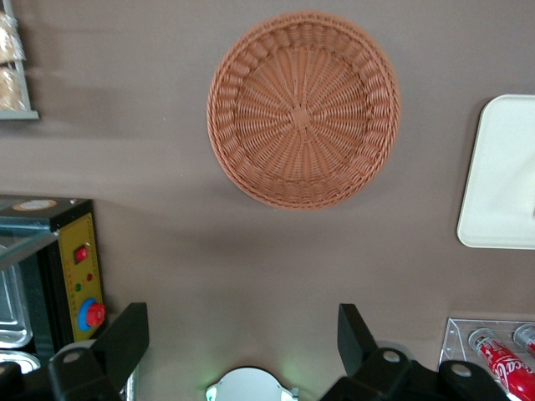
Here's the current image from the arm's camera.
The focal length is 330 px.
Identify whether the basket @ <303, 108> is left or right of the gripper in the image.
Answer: Right
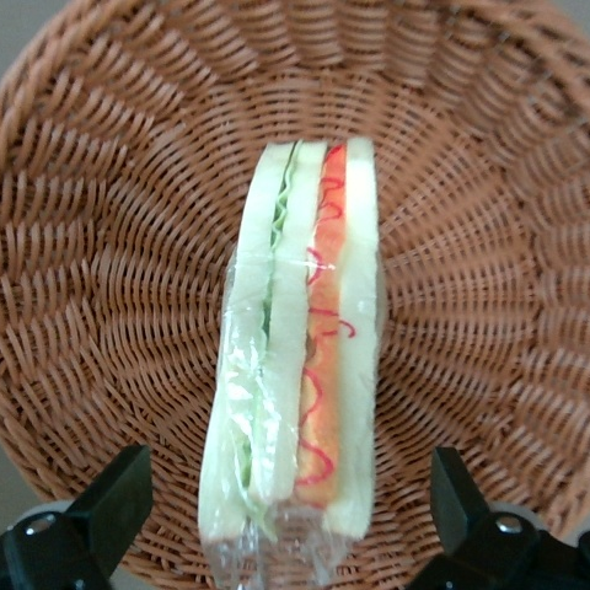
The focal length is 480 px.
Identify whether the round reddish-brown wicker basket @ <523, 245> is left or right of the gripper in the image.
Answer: Right
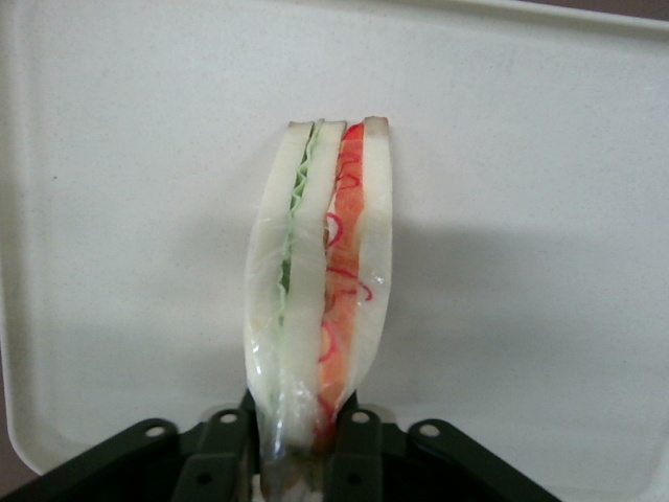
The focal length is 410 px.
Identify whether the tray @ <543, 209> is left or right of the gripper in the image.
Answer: Right
